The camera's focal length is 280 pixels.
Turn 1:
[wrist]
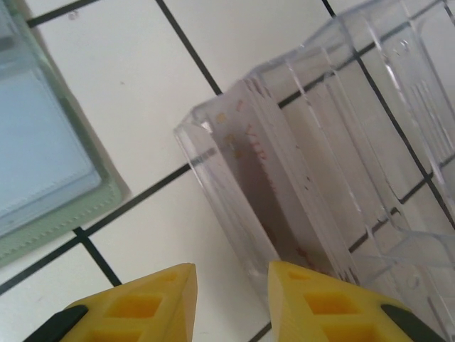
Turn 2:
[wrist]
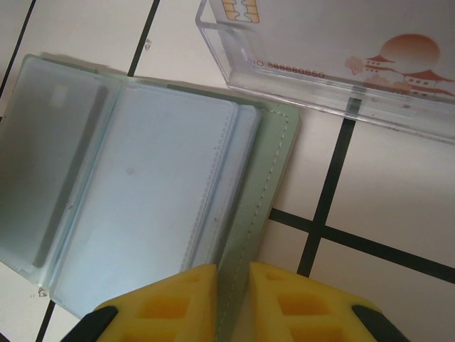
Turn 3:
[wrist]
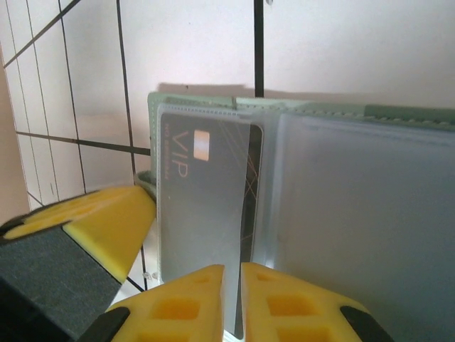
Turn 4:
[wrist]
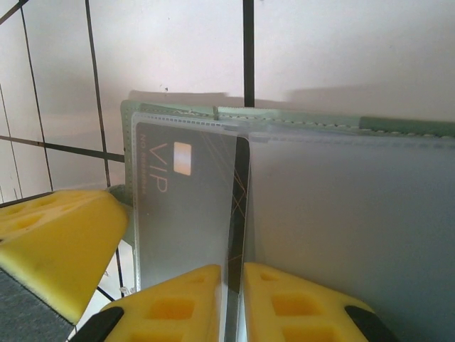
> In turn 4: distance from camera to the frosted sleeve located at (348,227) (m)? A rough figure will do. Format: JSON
{"answer_m": 0.07}
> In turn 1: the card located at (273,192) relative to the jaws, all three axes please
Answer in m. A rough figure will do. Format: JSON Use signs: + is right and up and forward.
{"right_m": 0.02, "up_m": 0.01, "forward_m": 0.03}
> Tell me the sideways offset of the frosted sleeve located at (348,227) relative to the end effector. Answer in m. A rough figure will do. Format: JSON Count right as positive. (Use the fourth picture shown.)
{"right_m": 0.03}
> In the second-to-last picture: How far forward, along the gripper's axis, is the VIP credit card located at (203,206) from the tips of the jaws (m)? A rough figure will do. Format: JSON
{"answer_m": 0.03}
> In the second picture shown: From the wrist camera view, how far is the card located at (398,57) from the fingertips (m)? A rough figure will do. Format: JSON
{"answer_m": 0.08}
